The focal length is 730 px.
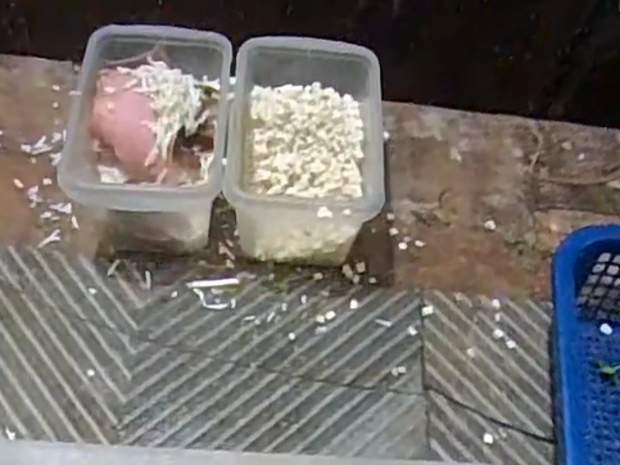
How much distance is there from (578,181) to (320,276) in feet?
0.805

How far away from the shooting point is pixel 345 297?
1.746ft

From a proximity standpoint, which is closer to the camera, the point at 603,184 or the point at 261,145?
the point at 261,145

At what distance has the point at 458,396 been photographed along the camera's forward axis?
1.640ft

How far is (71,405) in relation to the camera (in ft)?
1.540

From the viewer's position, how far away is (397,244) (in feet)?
1.865

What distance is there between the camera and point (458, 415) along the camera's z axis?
1.614 feet

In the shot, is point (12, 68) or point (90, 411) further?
point (12, 68)

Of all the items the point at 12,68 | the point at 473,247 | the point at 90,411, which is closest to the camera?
the point at 90,411

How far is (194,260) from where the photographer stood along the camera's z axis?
1.792 ft

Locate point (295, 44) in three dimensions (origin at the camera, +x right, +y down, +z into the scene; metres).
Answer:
(-0.010, -0.138, 0.535)

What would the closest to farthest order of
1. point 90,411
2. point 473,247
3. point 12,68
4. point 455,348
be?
point 90,411, point 455,348, point 473,247, point 12,68

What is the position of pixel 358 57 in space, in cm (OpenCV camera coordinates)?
(3.6, -12.9, 54.0)

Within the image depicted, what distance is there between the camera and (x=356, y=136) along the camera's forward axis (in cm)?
52.7

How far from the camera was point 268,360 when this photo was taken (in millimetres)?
499

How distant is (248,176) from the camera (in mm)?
553

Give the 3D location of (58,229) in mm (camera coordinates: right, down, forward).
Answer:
(-190, -2, 547)

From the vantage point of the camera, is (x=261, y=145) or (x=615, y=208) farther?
(x=615, y=208)

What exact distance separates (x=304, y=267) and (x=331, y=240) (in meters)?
0.041

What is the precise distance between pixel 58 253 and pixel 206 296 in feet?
0.376

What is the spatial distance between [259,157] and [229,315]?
12.2 centimetres

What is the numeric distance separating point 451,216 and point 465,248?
30 millimetres

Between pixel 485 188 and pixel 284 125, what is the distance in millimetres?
186
